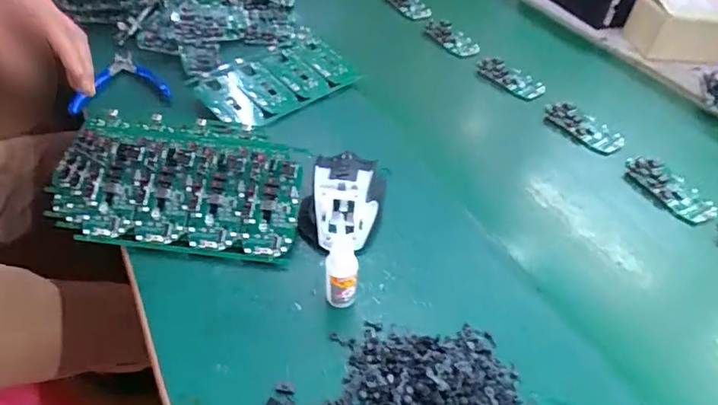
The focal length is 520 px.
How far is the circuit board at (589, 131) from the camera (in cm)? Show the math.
Endpoints: (547, 105), (619, 150)
Physical span: about 10.0 cm
Span in the image = sqrt((619 - 547)^2 + (150 - 105)^2) = 85 px
Depth = focal length * physical span / span in the image = 520 * 10.0 / 85 = 61.2 cm
